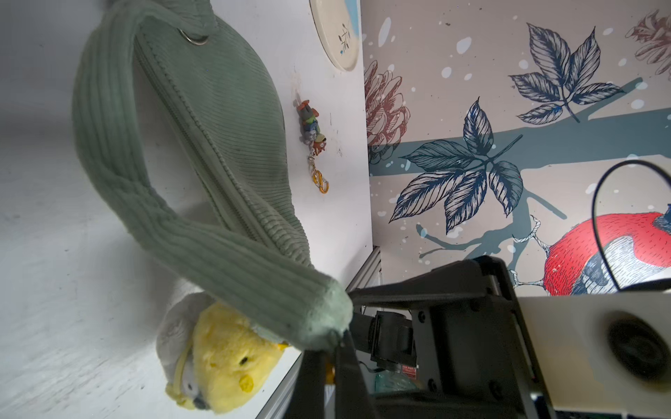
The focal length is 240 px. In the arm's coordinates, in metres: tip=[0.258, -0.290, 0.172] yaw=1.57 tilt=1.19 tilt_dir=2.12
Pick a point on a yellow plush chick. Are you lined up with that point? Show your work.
Yellow plush chick: at (225, 355)
Going straight down, the gripper lands at: (122, 287)
Offset right in the picture ≈ 0.004 m
Offset up in the picture ≈ -0.023 m
Picture right, in the arm's axes = (cos(yaw), sin(yaw)) = (cos(1.57), sin(1.57)) = (0.001, 1.000)
Picture up, in the arm's axes = (-sin(yaw), cos(yaw)) = (-1.000, 0.001)
Move = offset right × picture right + offset up × picture up = 0.004 × (0.001, 1.000) + (-0.023) × (-1.000, 0.001) = (0.023, 0.004) m
Target = tip + move = (0.258, -0.290) + (0.023, 0.004) = (0.281, -0.286) m
Distance to move = √(0.023² + 0.004²) = 0.023 m
Lined up (within 0.02 m)? 0.023 ≥ 0.02, so no
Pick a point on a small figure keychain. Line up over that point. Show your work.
Small figure keychain: at (312, 134)
Going straight down, the gripper lands at: (122, 287)
Offset right in the picture ≈ 0.225 m
Offset up in the picture ≈ 0.162 m
Picture right, in the arm's axes = (cos(yaw), sin(yaw)) = (cos(1.57), sin(1.57)) = (0.001, 1.000)
Picture up, in the arm's axes = (-sin(yaw), cos(yaw)) = (-1.000, 0.001)
Move = offset right × picture right + offset up × picture up = 0.225 × (0.001, 1.000) + 0.162 × (-1.000, 0.001) = (-0.162, 0.225) m
Target = tip + move = (0.258, -0.290) + (-0.162, 0.225) = (0.096, -0.065) m
Distance to move = √((-0.162)² + 0.225²) = 0.277 m
Already lined up (within 0.02 m)? 0.277 ≥ 0.02, so no
